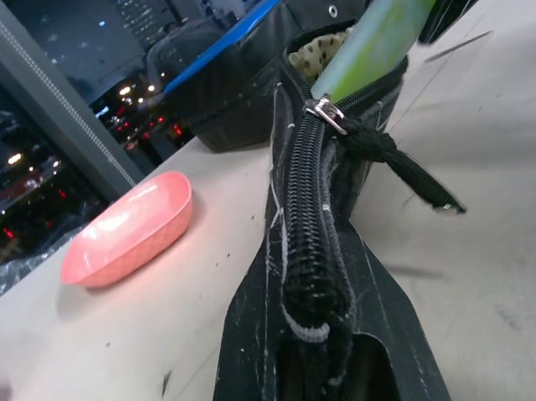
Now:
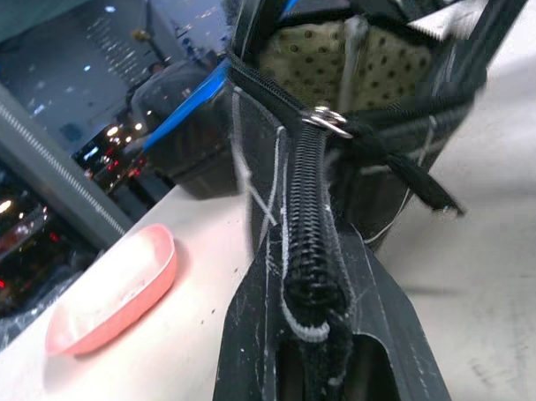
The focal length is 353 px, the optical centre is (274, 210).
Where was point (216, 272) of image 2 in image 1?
[233, 218]
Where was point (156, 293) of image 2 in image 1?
[172, 235]
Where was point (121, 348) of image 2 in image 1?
[134, 284]
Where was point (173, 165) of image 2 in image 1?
[194, 112]
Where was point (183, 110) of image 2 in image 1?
[208, 54]
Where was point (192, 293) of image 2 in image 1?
[207, 236]
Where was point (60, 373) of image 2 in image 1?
[73, 305]
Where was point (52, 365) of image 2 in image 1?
[65, 298]
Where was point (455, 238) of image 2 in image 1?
[488, 184]
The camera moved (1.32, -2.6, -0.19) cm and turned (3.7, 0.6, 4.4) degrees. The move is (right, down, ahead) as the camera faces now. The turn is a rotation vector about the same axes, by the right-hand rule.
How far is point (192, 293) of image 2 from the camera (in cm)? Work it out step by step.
Match in image 1: (207, 236)
Lens distortion: small
Without the rotation = (207, 236) rotated by (-3.7, -0.6, -4.4) degrees = (206, 264)
Disparity in y = 264 - 293 = -29 px
Pixels from centre = 264 - 210 = 54 px
Depth = (focal length * move down - pixels from centre * move ahead) / disparity = (353 * (-2.6) - 54 * (-0.19)) / (-29) = (-917.8 - (-10.26)) / (-29) = -907.54 / (-29) = 31.3 cm
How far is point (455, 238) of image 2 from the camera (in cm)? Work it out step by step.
Match in image 1: (488, 184)
Lens distortion: small
Without the rotation = (488, 184) rotated by (-3.7, -0.6, -4.4) degrees = (480, 191)
Disparity in y = 191 - 238 = -47 px
Pixels from centre = 191 - 210 = -19 px
Depth = (focal length * move down - pixels from centre * move ahead) / disparity = (353 * (-2.6) - (-19) * (-0.19)) / (-47) = (-917.8 - 3.61) / (-47) = -921.41 / (-47) = 19.6 cm
